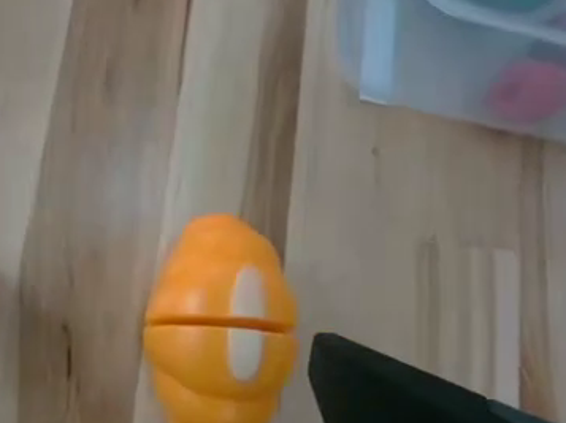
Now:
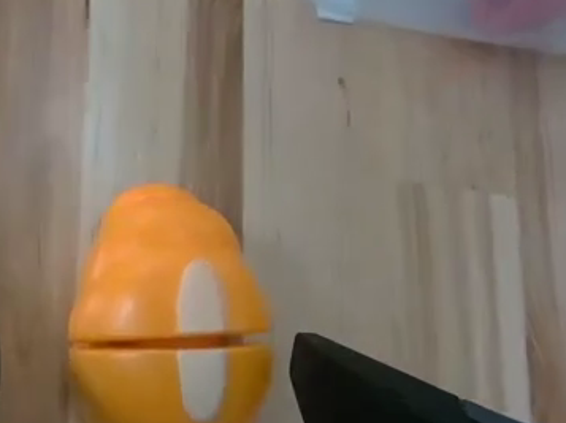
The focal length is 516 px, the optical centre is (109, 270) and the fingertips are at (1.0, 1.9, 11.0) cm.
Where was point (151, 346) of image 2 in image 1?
[208, 324]
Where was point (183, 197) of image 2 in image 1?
[241, 225]
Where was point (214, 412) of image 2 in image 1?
[253, 375]
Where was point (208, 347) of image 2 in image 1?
[251, 329]
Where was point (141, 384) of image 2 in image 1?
[199, 350]
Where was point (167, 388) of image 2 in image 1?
[218, 354]
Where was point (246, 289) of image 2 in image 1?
[283, 293]
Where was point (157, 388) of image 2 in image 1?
[210, 354]
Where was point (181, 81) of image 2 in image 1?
[247, 140]
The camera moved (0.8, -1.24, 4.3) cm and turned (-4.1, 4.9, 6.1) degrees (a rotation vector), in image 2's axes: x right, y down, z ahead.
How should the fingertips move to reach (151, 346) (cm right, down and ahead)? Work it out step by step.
Same point in image 1: (208, 324)
Lens distortion: small
Without the rotation = (208, 324) rotated by (4.1, -4.9, -6.1) degrees = (166, 278)
Parallax in y = 278 − 346 = -68 px
Pixels from centre = 278 − 270 = 8 px
Depth = (focal length × move down − pixels from centre × move ahead) ÷ parallax = (516 × (-1.24) − 8 × 4.3) ÷ (-68) = (-639.84 − 34.4) ÷ (-68) = -674.24 ÷ (-68) = 9.9 cm
Right of the camera = (x − centre x) × depth ÷ focal length = (151 − 109) × 9.9 ÷ 516 = 0.8 cm
Down from the camera = (y − centre y) × depth ÷ focal length = (346 − 270) × 9.9 ÷ 516 = 1.5 cm
From the fingertips = (right, down, depth) − fingertips = (0.8, 1.5, 9.9) − (1.0, 1.9, 11.0) = (-0.2, -0.4, -1.1) cm
Would closing now pinch that exact spot? yes
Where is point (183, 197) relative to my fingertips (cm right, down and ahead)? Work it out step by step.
Same point in image 1: (241, 225)
Lens distortion: small
Without the rotation = (241, 225) rotated by (4.1, -4.9, -6.1) degrees = (189, 177)
Parallax in y = 177 − 197 = -20 px
Pixels from centre = 177 − 270 = -93 px
Depth = (focal length × move down − pixels from centre × move ahead) ÷ parallax = (516 × (-1.24) − (-93) × 4.3) ÷ (-20) = (-639.84 − (-399.9)) ÷ (-20) = -239.94 ÷ (-20) = 12.0 cm
Right of the camera = (x − centre x) × depth ÷ focal length = (183 − 109) × 12.0 ÷ 516 = 1.7 cm
Down from the camera = (y − centre y) × depth ÷ focal length = (197 − 270) × 12.0 ÷ 516 = -1.7 cm
From the fingertips = (right, down, depth) − fingertips = (1.7, -1.7, 12.0) − (1.0, 1.9, 11.0) = (0.7, -3.6, 1.0) cm
Would closing now pinch that exact spot? no
